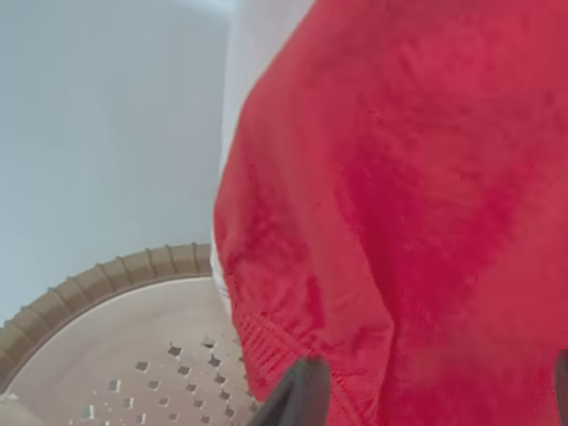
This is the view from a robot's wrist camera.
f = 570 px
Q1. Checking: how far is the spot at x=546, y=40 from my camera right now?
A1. 12.0 cm

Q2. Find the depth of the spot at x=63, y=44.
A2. 20.1 cm

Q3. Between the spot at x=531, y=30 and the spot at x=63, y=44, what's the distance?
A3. 14.0 cm

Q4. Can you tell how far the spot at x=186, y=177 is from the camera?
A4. 23.7 cm

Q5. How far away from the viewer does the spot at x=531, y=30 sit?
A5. 12.0 cm

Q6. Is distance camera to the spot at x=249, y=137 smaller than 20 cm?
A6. yes

